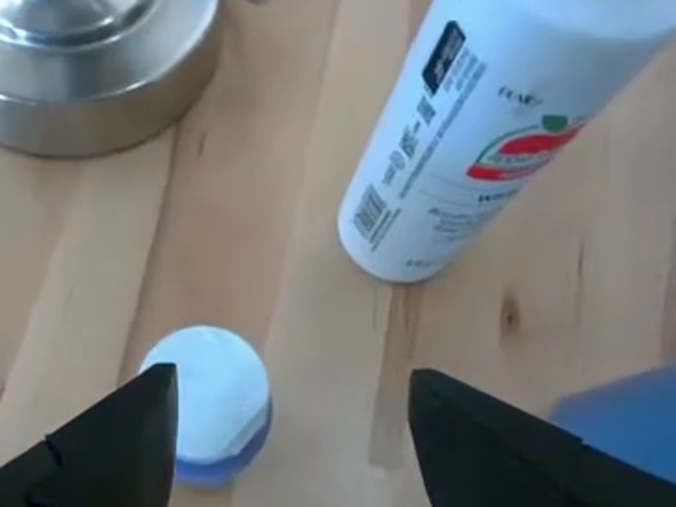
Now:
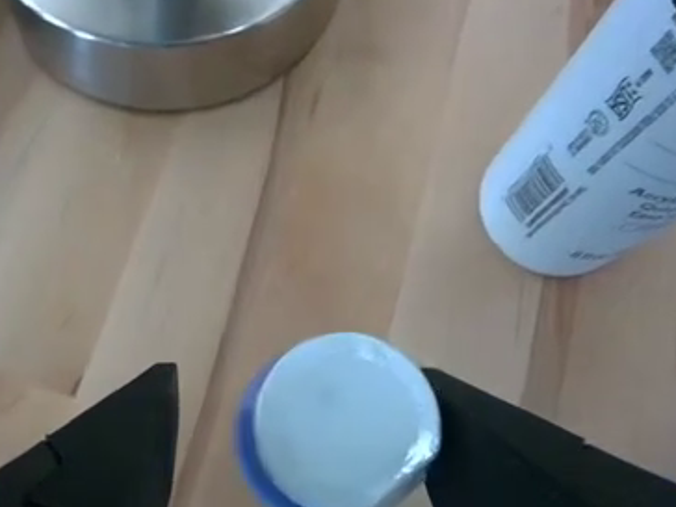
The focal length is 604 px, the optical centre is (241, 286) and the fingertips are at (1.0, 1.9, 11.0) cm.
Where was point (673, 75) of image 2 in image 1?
[431, 126]
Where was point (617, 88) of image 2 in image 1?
[403, 134]
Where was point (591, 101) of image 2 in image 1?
[391, 144]
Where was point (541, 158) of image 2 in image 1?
[369, 188]
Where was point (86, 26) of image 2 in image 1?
out of view
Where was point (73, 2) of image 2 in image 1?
out of view
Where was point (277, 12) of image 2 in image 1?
[167, 71]
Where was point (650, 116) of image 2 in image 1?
[426, 155]
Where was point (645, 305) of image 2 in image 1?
[474, 302]
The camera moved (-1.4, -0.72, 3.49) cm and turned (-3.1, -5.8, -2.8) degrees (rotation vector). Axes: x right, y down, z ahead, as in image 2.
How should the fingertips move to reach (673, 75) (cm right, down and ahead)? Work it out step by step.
In image 1: (431, 126)
Lens distortion: small
Corrected for the turn = (431, 126) rotated by (3.1, 5.8, 2.8) degrees = (513, 95)
Parallax in x = 513 - 673 = -160 px
Pixels from centre = 513 - 241 = 272 px
Depth = (focal length * move right - pixels from centre * move ahead) / parallax = (604 * (-1.4) - 272 * 3.49) / (-160) = (-845.6 - 949.28) / (-160) = -1794.88 / (-160) = 11.2 cm
Right of the camera = (x - centre x) * depth / focal length = (673 - 241) * 11.2 / 604 = 8.0 cm
Down from the camera = (y - centre y) * depth / focal length = (75 - 286) * 11.2 / 604 = -3.9 cm
From the fingertips = (right, down, depth) - fingertips = (8.0, -3.9, 11.2) - (1.0, 1.9, 11.0) = (7.0, -5.8, 0.2) cm
Between the fingers? no
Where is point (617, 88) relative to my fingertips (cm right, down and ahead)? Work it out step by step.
In image 1: (403, 134)
Lens distortion: small
Corrected for the turn = (403, 134) rotated by (3.1, 5.8, 2.8) degrees = (482, 103)
Parallax in x = 482 - 617 = -135 px
Pixels from centre = 482 - 241 = 241 px
Depth = (focal length * move right - pixels from centre * move ahead) / parallax = (604 * (-1.4) - 241 * 3.49) / (-135) = (-845.6 - 841.09) / (-135) = -1686.69 / (-135) = 12.5 cm
Right of the camera = (x - centre x) * depth / focal length = (617 - 241) * 12.5 / 604 = 7.8 cm
Down from the camera = (y - centre y) * depth / focal length = (88 - 286) * 12.5 / 604 = -4.1 cm
From the fingertips = (right, down, depth) - fingertips = (7.8, -4.1, 12.5) - (1.0, 1.9, 11.0) = (6.8, -6.0, 1.5) cm
Between the fingers? no
